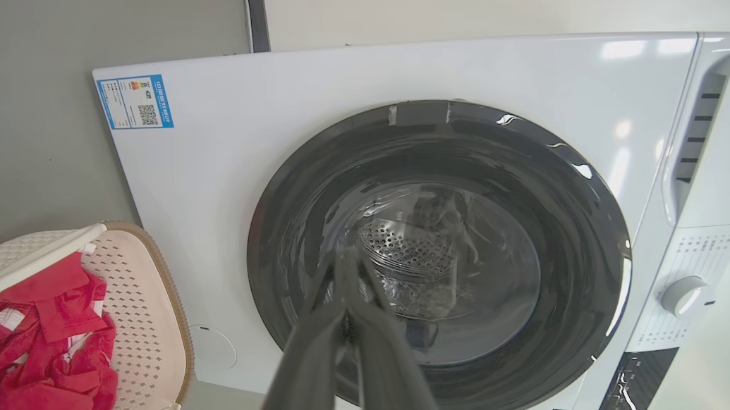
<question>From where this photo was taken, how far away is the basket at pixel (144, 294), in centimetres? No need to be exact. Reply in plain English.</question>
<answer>It's 45 centimetres away.</answer>
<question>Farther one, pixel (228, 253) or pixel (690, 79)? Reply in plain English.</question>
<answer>That would be pixel (228, 253).</answer>
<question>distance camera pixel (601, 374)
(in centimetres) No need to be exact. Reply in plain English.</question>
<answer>It's roughly 51 centimetres from the lens.</answer>
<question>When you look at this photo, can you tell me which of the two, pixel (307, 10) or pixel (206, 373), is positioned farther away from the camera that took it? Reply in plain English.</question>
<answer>I'd go with pixel (307, 10).</answer>
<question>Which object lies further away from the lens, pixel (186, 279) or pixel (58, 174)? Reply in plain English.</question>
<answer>The farther one is pixel (186, 279).</answer>
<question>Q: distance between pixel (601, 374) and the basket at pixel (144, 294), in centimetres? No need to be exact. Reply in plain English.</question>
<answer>That's roughly 67 centimetres.</answer>
